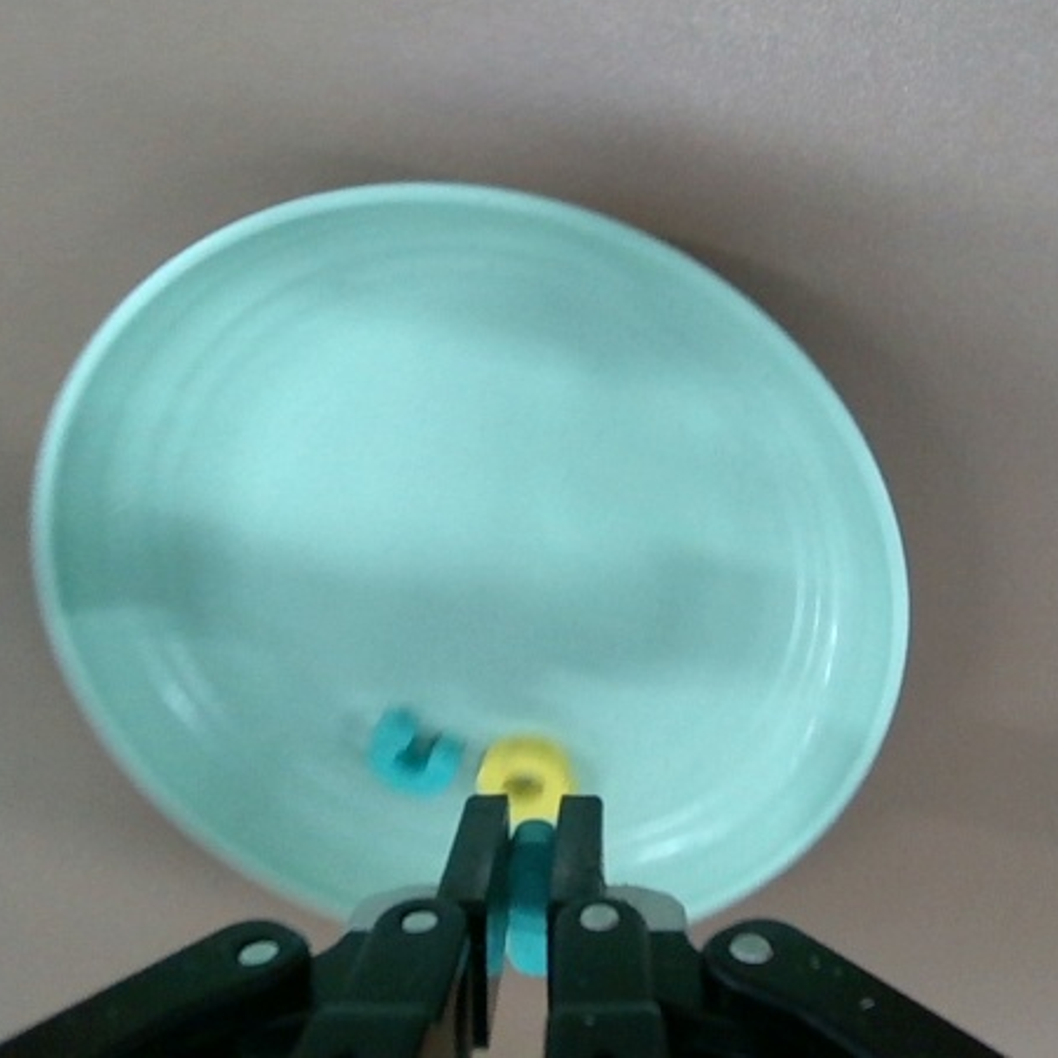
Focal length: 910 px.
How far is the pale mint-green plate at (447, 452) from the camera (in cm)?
20.0
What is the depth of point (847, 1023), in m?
0.095
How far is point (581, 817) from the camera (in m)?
0.150
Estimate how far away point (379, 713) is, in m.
0.243
